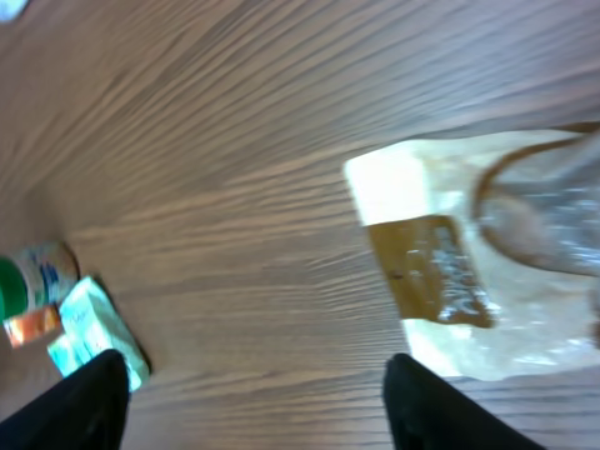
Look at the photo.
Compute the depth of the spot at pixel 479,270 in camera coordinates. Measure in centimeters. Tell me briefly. Estimated at 23.0 centimeters.
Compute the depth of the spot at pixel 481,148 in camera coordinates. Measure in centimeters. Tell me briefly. Estimated at 22.8 centimeters.
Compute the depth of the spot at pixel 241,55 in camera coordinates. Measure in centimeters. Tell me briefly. Estimated at 28.4 centimeters.
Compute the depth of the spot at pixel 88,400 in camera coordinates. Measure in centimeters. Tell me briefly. Estimated at 7.1 centimeters.
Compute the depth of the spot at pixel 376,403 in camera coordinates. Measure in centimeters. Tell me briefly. Estimated at 30.6 centimeters.
